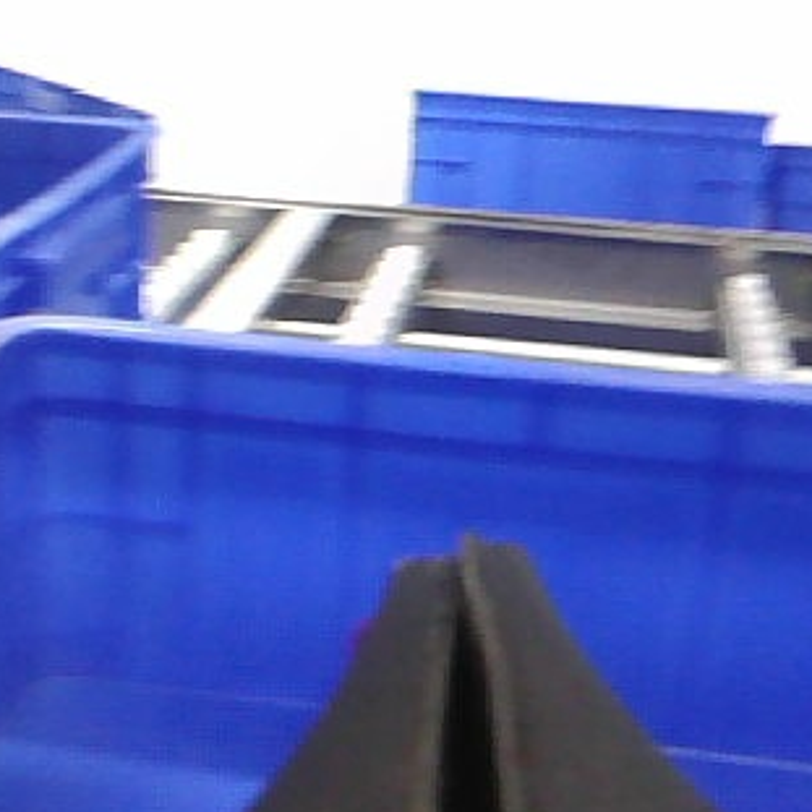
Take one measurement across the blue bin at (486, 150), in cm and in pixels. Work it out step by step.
Real size ≈ 32.4 cm
Opposite edges: (415, 148), (767, 172)
Size in pixels = sqrt((767 - 415)^2 + (172 - 148)^2) = 353 px
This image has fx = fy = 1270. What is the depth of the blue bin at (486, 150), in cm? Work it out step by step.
Distance from the camera = focal length * real size / size in pixels = 1270 * 32.4 / 353 = 116.6 cm
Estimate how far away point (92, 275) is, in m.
0.69
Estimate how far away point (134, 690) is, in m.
0.52
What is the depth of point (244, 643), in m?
0.51
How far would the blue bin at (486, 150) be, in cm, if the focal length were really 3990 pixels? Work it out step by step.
Distance from the camera = focal length * real size / size in pixels = 3990 * 32.4 / 353 = 366.2 cm
